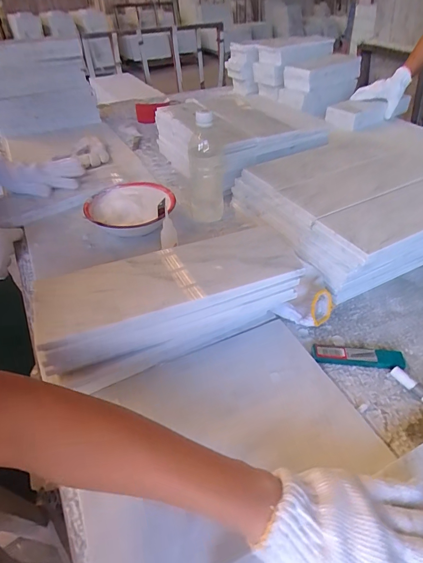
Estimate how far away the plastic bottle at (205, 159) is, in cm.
67.1
